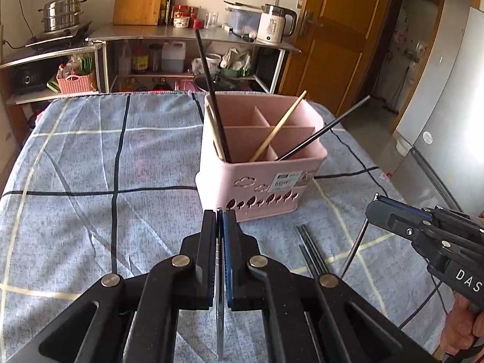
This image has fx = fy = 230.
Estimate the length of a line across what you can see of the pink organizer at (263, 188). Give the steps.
True size ≈ 17.0 cm
Edges: (257, 217), (267, 95)
Size in pixels = √((267 − 257)² + (217 − 95)²) = 122 px
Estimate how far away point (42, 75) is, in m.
0.975
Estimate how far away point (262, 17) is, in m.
1.092
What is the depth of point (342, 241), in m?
0.292
